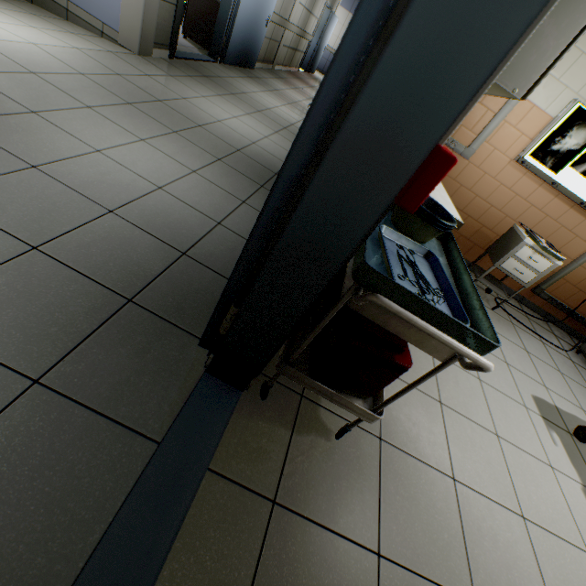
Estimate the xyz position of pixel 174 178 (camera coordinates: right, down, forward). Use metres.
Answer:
(-0.96, -0.93, 2.37)

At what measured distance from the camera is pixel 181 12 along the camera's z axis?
4.22 meters

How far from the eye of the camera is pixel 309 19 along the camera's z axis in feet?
30.5

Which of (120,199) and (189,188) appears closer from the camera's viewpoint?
(120,199)

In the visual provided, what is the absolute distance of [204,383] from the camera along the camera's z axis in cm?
132

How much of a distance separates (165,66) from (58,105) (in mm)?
2578

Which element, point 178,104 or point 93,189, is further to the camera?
point 178,104

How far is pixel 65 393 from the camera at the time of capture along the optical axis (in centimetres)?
108

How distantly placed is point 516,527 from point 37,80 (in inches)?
180

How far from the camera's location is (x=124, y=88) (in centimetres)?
307

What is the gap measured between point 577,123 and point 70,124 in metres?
4.82

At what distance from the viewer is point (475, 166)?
3.65 m

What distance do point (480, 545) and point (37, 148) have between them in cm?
338

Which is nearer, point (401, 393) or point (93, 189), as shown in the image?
point (401, 393)

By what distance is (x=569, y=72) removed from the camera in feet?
9.83

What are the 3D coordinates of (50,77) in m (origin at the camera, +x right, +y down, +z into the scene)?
(-2.09, -1.86, 2.52)

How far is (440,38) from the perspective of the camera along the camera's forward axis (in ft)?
1.77

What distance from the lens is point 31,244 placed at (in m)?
1.41

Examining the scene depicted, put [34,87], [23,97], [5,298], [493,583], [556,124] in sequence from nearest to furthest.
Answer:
[5,298], [493,583], [23,97], [34,87], [556,124]

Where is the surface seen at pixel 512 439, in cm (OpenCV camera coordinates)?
(161, 107, 215)

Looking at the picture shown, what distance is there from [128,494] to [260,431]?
53cm

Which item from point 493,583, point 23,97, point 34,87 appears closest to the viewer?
point 493,583

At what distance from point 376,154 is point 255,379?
1.07 metres
